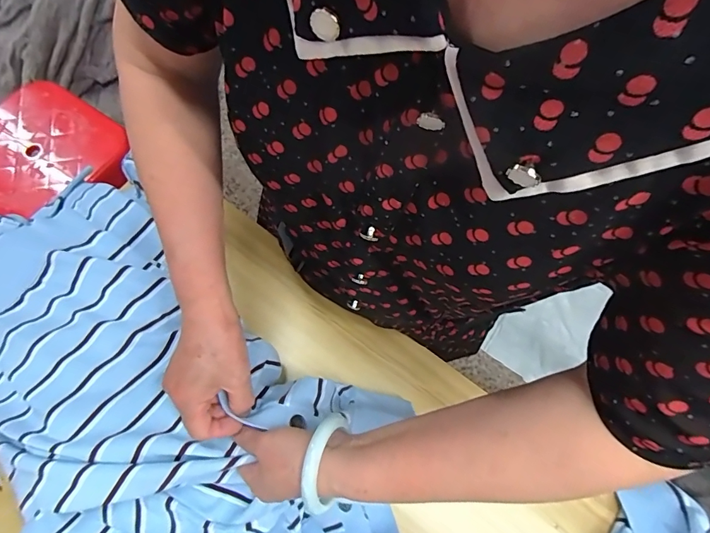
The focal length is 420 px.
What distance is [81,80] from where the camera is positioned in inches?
53.56

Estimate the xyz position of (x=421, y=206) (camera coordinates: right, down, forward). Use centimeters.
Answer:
(3.2, -3.0, 21.2)

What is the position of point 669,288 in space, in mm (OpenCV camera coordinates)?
(132, 9, 184)

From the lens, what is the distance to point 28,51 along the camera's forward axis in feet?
4.10

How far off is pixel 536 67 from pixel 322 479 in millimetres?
281

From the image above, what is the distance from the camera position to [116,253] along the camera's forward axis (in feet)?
1.51

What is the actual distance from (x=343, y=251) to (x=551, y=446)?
172 millimetres

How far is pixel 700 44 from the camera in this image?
11.3 centimetres

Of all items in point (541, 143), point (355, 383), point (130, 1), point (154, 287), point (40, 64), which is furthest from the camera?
point (40, 64)

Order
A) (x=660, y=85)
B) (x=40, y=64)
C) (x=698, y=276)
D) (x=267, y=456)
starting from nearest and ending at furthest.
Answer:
(x=660, y=85)
(x=698, y=276)
(x=267, y=456)
(x=40, y=64)

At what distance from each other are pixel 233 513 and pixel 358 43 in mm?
400

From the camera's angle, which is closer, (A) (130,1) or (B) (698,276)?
(B) (698,276)

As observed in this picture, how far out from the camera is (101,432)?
0.37 m

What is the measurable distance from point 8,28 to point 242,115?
1.57 metres

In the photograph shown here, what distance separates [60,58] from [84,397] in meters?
1.36

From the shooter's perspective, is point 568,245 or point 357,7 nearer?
point 357,7

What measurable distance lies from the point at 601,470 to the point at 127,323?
0.41 metres

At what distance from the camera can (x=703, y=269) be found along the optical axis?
0.17 metres

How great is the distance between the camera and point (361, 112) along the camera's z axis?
198 mm

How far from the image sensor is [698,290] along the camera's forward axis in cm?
17.4

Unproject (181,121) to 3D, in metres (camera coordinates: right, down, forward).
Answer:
(-0.131, -0.109, 0.311)

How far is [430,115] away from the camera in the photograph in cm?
17.3

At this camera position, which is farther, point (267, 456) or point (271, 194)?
point (267, 456)
